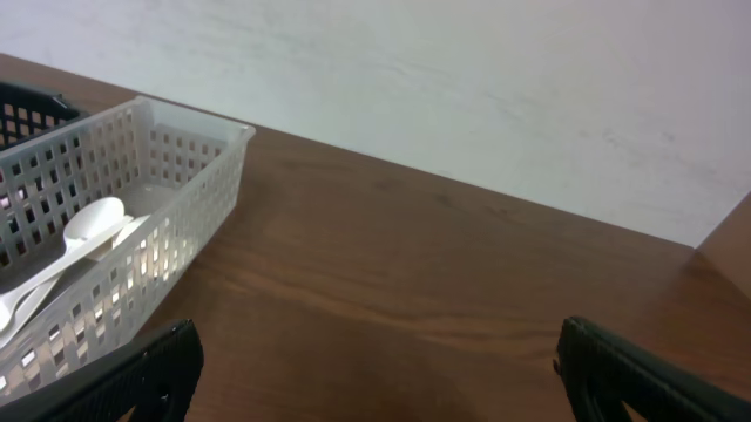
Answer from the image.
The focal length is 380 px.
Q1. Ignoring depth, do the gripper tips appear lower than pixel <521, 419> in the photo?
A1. No

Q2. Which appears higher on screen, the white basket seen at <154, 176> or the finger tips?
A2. The white basket seen at <154, 176>

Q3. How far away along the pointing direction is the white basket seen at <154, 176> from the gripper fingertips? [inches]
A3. About 11.8 inches

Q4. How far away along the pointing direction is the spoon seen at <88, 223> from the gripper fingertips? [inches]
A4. About 8.0 inches

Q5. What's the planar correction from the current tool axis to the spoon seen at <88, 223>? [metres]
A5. 0.234 metres left; 0.068 metres down

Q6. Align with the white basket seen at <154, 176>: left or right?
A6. Left

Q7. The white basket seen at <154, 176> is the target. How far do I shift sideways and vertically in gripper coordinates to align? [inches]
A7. 9.0 inches left; 2.4 inches down

